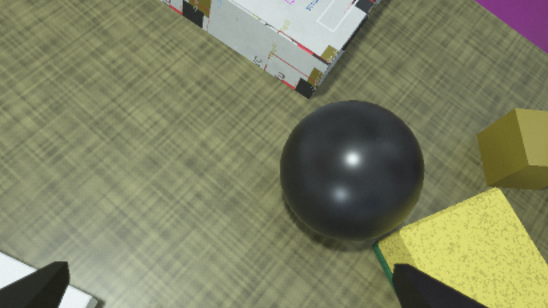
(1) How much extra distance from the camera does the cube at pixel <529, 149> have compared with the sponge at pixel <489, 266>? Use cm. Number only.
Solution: 3.3
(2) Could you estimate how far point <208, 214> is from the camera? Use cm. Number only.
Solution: 23.1
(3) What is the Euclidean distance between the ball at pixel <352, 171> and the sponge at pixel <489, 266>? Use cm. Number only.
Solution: 8.6
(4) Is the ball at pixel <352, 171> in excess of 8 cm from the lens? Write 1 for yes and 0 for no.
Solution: 1
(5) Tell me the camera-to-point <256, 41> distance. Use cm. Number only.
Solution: 25.7
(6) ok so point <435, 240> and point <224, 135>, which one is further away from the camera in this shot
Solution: point <224, 135>
